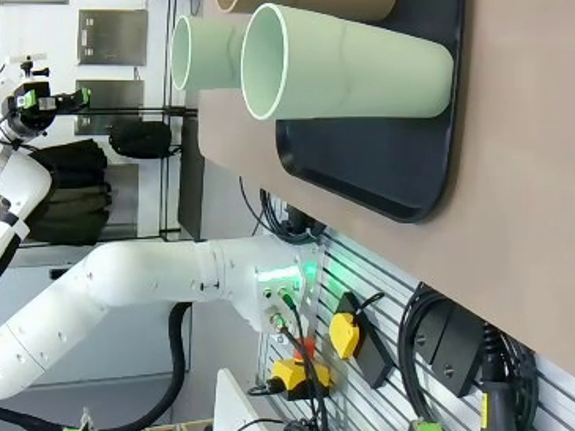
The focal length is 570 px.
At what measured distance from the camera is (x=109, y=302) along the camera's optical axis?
0.856 metres

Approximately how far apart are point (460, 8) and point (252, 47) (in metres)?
0.172

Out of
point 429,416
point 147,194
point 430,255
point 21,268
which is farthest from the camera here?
point 147,194

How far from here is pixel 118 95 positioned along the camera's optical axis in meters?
4.170

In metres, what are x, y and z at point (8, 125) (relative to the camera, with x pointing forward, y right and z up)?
(0.928, -0.494, 0.173)

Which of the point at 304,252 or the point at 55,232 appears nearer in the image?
the point at 304,252

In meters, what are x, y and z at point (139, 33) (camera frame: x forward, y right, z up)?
(4.114, -1.102, 1.415)

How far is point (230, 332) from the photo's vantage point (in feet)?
11.541

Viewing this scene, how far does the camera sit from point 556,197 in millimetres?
365

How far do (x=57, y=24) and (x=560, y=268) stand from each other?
4.292m

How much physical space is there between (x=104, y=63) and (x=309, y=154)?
381.1cm

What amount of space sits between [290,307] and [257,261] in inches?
3.90

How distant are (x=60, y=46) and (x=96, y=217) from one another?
135.3 cm

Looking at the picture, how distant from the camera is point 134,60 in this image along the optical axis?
13.598ft

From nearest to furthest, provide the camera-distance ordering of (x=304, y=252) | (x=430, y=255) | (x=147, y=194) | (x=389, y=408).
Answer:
(x=430, y=255) < (x=389, y=408) < (x=304, y=252) < (x=147, y=194)

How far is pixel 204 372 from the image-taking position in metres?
4.117

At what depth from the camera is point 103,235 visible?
14.719ft

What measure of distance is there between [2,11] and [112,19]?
0.856 metres

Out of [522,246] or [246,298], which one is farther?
[246,298]

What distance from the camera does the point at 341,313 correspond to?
0.865 metres

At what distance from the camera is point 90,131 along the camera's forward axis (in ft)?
13.584

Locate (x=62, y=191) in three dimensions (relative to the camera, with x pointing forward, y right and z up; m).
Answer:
(3.938, -1.639, 0.203)

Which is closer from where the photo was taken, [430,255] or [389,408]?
[430,255]
